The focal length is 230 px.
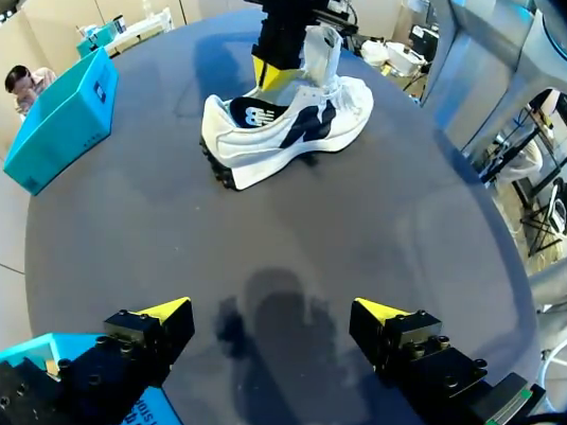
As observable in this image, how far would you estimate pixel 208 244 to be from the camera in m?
0.268

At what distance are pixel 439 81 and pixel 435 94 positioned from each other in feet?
0.194

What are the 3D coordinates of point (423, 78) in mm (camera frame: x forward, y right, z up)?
(1722, 1501, 1418)

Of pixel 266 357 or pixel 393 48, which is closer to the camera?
pixel 266 357

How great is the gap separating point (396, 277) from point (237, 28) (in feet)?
2.805

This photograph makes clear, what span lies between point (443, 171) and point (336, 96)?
0.235 metres

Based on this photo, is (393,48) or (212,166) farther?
(393,48)

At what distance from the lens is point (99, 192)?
30.1 centimetres

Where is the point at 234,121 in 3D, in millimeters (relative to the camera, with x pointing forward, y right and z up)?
(234, -54, 103)

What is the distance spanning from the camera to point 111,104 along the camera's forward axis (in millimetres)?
396

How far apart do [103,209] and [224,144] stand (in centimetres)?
25.1

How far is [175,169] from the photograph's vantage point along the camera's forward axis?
316 mm

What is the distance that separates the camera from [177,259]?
0.258 meters

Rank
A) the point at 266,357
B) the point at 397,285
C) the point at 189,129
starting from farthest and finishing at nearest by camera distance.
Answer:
the point at 189,129 > the point at 397,285 > the point at 266,357

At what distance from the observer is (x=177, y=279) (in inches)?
9.75

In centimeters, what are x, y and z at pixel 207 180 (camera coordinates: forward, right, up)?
(30.6, -10.9, 4.6)

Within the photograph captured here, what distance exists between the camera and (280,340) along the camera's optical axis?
0.222 metres

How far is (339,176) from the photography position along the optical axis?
31.1 centimetres

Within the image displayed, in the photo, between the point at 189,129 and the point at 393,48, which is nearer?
the point at 189,129

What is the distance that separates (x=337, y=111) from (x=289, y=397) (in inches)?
14.68

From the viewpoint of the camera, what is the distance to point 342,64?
0.452m

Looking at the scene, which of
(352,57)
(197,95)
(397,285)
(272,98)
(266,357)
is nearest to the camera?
(266,357)

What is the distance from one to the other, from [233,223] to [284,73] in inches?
7.33
